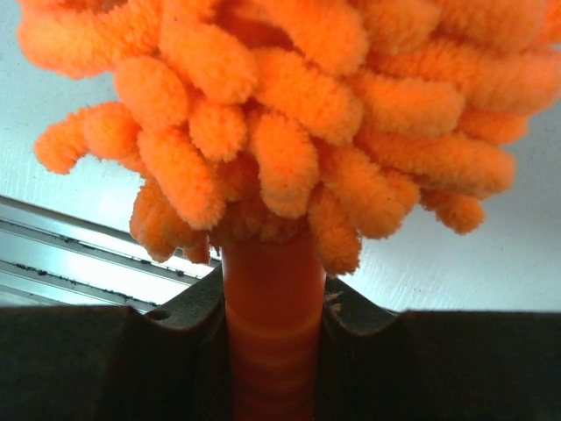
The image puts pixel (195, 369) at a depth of 6 cm.
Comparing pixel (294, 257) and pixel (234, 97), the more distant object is pixel (294, 257).
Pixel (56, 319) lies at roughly 4 cm from the camera.
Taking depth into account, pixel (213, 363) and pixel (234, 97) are 5 cm apart.
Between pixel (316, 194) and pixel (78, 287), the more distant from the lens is pixel (78, 287).
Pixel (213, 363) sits 7 cm from the camera.
